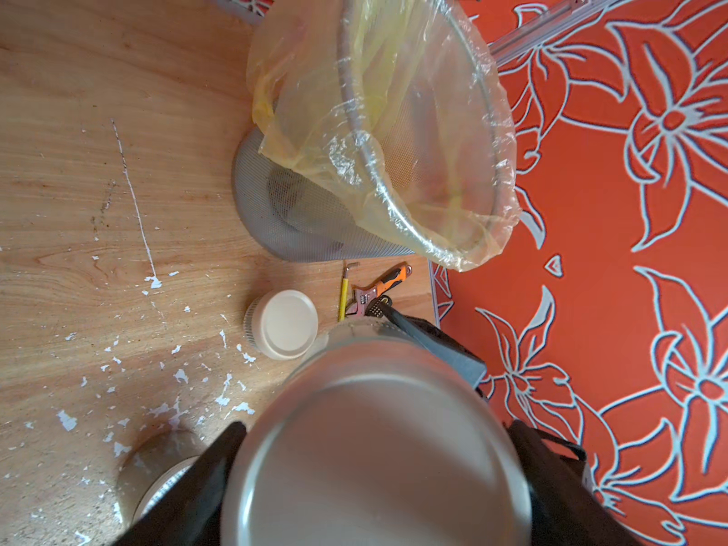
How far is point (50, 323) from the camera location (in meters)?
0.306

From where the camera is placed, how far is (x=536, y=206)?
0.638 metres

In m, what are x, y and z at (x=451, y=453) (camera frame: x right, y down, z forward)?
(0.022, 0.042, 0.077)

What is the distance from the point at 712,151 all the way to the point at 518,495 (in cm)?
66.5

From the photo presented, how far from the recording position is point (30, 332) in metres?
0.297

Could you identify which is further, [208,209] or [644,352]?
[644,352]

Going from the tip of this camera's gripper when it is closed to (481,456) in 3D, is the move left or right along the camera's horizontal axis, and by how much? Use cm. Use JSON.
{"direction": "right", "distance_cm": 2.6}

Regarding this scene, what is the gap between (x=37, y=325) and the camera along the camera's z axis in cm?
30.0

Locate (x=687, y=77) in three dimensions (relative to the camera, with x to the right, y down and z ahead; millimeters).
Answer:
(517, -293, 459)

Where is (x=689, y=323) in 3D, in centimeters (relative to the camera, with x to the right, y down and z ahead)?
(53.6, 7.8, 48.4)

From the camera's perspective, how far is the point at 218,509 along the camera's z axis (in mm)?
82

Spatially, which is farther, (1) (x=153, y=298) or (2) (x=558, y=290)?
(2) (x=558, y=290)

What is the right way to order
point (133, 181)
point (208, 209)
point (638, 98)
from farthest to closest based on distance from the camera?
point (638, 98) > point (208, 209) > point (133, 181)

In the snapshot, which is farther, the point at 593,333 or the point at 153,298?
the point at 593,333

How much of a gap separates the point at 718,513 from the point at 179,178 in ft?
3.075

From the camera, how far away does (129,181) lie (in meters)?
0.355

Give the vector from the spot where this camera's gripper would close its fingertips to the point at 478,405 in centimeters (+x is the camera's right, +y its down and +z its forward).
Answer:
(2.6, -1.6, -1.7)

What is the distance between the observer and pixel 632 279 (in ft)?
1.743

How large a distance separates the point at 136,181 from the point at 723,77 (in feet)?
2.712

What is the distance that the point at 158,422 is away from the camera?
1.172ft

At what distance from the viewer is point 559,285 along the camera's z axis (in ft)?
2.029

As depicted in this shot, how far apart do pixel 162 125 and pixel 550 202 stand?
2.227 ft

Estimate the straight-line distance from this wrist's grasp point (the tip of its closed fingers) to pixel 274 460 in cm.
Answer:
3.3

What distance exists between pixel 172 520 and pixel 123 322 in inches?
13.91

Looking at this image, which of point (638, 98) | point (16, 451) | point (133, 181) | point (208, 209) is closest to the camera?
point (16, 451)

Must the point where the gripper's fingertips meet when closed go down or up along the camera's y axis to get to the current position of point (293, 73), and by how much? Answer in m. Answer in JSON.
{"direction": "up", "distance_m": 0.187}

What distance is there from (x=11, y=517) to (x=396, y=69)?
558mm
